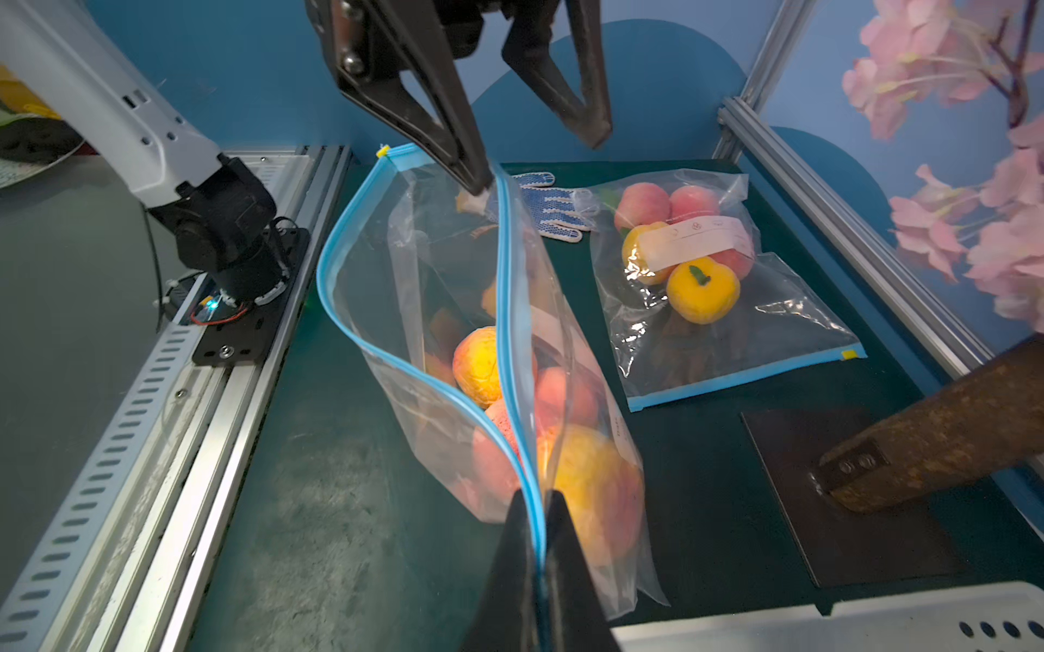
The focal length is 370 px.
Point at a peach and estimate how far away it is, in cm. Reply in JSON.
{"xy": [643, 207], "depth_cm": 51.2}
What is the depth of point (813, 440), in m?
0.381
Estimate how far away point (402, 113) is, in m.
0.160
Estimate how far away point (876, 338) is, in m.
0.474
